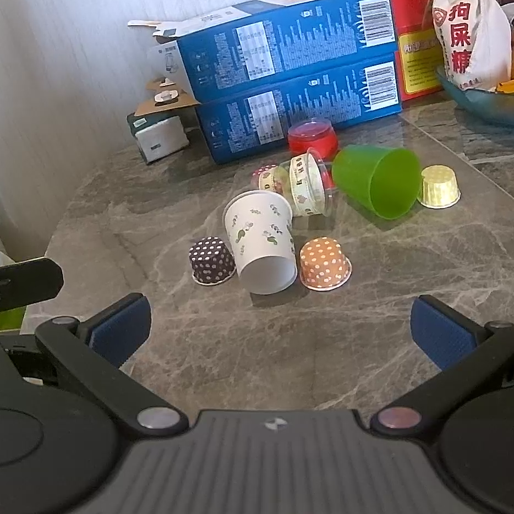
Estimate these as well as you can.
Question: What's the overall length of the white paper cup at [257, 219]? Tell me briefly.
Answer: I'd guess 10.0 cm.

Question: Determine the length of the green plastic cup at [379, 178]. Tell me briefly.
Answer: 9.6 cm, roughly.

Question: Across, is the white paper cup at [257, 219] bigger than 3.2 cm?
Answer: yes

